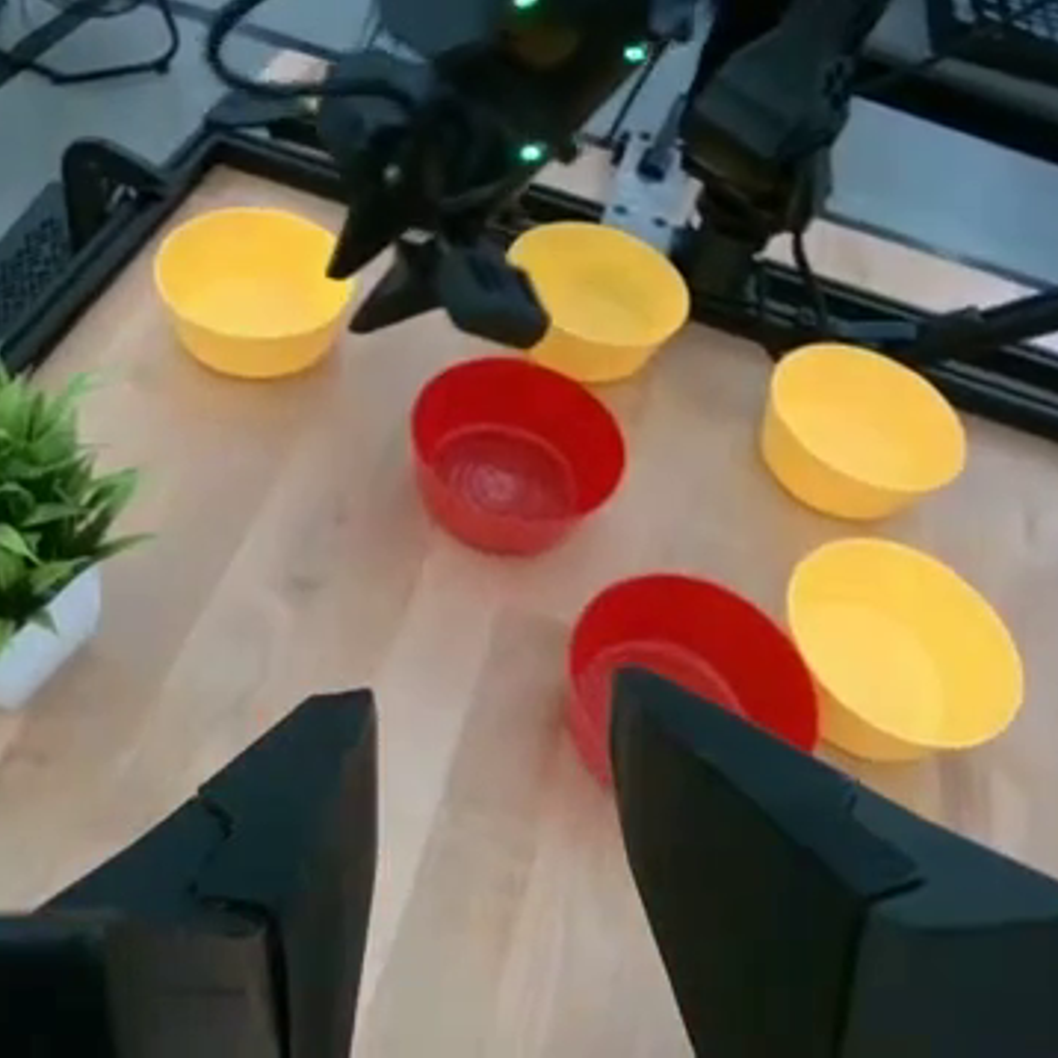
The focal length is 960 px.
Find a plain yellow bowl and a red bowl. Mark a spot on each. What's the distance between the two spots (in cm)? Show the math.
Plain yellow bowl: pixel (252, 299), depth ≈ 61.4 cm
Red bowl: pixel (515, 432), depth ≈ 57.2 cm
Gap in the image plane ≈ 18.6 cm
Depth gap = 61.4 - 57.2 = 4.2 cm
Straight-line distance = sqrt(gap in the image plane^2 + depth gap^2) = sqrt(18.6^2 + 4.2^2) = 19.1 cm
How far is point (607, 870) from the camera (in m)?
0.426
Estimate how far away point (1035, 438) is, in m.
0.648
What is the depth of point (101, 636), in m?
0.460
